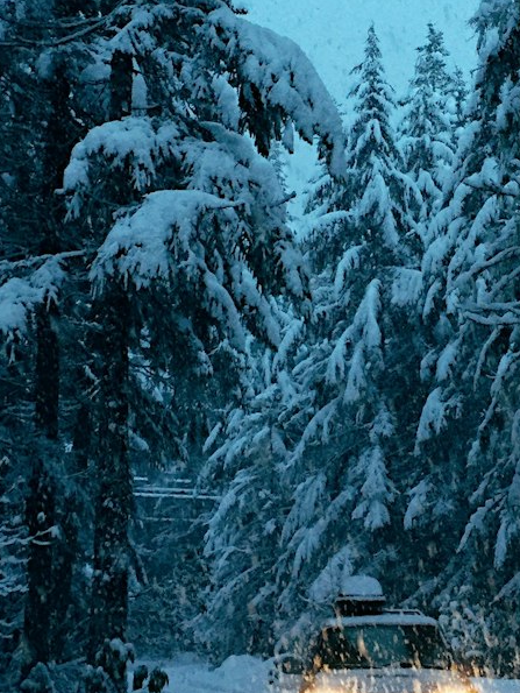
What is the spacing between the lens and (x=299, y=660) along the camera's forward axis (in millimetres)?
25868

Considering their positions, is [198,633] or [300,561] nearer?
[300,561]

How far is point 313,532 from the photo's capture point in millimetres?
27885

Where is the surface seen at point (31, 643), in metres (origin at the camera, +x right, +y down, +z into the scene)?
(-2.97, 3.89, 15.35)

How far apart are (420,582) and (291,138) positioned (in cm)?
1746

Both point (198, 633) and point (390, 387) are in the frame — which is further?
point (198, 633)

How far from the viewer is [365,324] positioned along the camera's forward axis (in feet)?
87.8

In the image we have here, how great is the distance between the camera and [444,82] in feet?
111

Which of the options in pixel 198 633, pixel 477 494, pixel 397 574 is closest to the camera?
pixel 477 494

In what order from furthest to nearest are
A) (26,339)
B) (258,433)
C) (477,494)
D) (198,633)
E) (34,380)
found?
1. (198,633)
2. (258,433)
3. (477,494)
4. (34,380)
5. (26,339)

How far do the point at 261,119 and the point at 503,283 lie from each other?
17.7ft

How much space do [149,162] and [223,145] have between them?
1.18 m

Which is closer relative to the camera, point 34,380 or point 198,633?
point 34,380

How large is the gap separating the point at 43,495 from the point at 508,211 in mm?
8625

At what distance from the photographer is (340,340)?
27.5 m

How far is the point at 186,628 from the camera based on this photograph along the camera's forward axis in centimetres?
4115

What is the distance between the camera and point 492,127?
1423cm

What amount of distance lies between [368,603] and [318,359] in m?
12.6

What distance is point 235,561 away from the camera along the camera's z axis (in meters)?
35.0

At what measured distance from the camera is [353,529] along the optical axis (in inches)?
1095

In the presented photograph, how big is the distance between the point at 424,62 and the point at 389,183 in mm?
5546

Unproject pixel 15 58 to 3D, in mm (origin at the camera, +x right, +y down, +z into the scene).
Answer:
(-3694, -4385, 16756)

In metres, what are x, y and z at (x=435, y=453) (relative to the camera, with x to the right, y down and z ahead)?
(4.25, 2.57, 26.24)
